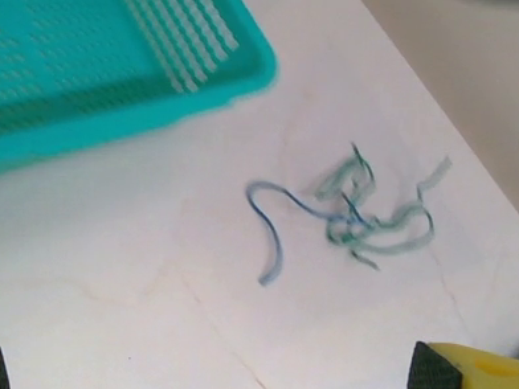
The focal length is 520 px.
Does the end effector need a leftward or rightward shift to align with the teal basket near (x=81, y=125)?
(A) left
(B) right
(A) left
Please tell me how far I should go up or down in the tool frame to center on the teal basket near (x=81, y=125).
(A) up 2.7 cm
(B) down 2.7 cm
(B) down 2.7 cm
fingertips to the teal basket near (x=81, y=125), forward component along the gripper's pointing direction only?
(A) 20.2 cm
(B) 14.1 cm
(A) 20.2 cm
